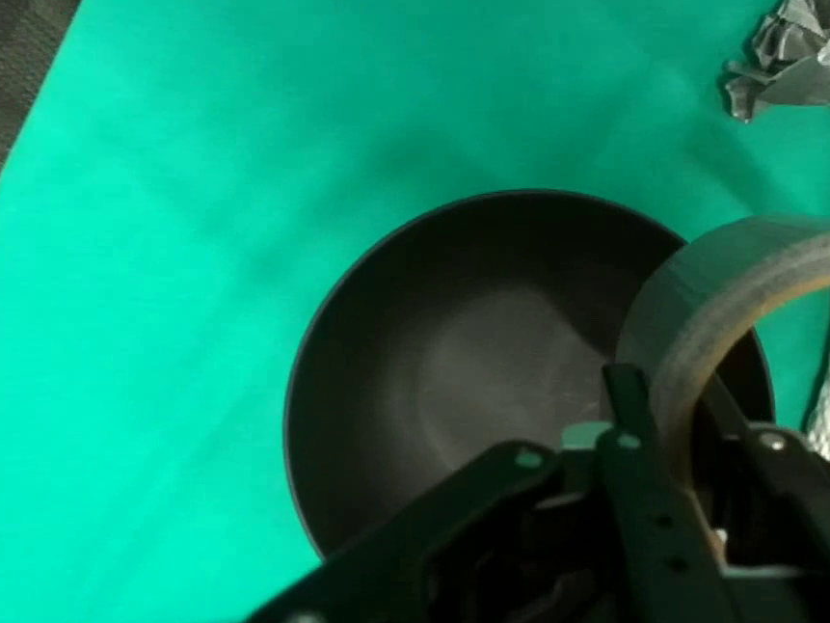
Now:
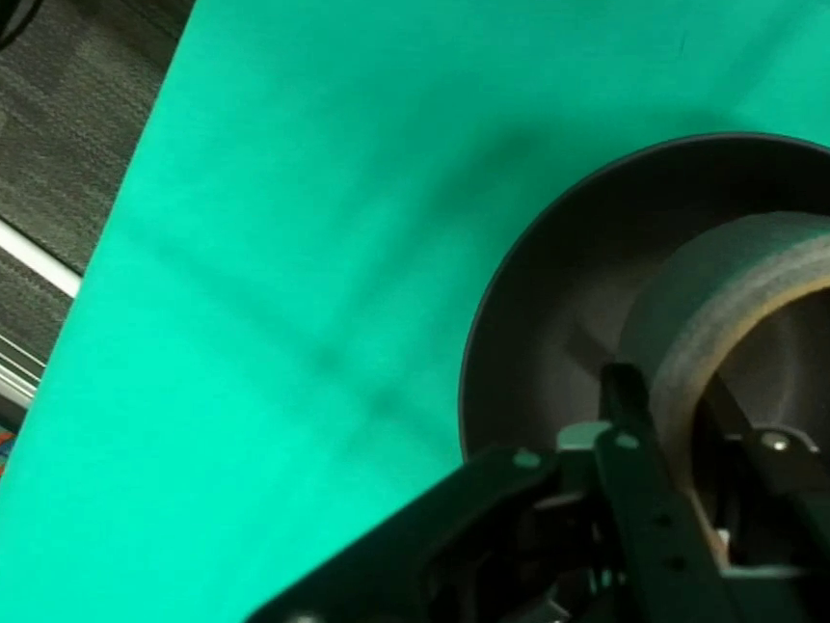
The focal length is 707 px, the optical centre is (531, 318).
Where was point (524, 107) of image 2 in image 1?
[391, 138]
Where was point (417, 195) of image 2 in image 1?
[287, 211]
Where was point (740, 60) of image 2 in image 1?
[595, 112]
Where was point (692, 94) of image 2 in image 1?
[549, 139]
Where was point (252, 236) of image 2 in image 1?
[125, 237]
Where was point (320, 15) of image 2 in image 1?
[198, 35]
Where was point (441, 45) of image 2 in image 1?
[313, 73]
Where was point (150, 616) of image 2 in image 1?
[15, 590]
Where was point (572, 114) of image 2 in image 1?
[435, 148]
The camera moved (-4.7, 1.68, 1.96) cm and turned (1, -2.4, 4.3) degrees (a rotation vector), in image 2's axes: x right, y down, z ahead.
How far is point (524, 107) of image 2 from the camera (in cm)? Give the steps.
Same point in image 1: (391, 138)
Lens distortion: small
Without the rotation = (391, 138) rotated by (-1, 2.4, -4.3) degrees = (410, 162)
Parallax in x = 410 − 524 = -114 px
Pixels from centre = 410 − 531 = -121 px
Depth = (focal length × move right − pixels from centre × move ahead) / parallax = (707 × (-4.7) − (-121) × 1.96) / (-114) = (-3322.9 − (-237.16)) / (-114) = -3085.74 / (-114) = 27.1 cm
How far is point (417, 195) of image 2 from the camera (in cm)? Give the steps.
Same point in image 1: (287, 211)
Lens distortion: small
Without the rotation = (287, 211) rotated by (-1, 2.4, -4.3) degrees = (313, 242)
Parallax in x = 313 − 417 = -104 px
Pixels from centre = 313 − 531 = -218 px
Depth = (focal length × move right − pixels from centre × move ahead) / parallax = (707 × (-4.7) − (-218) × 1.96) / (-104) = (-3322.9 − (-427.28)) / (-104) = -2895.62 / (-104) = 27.8 cm
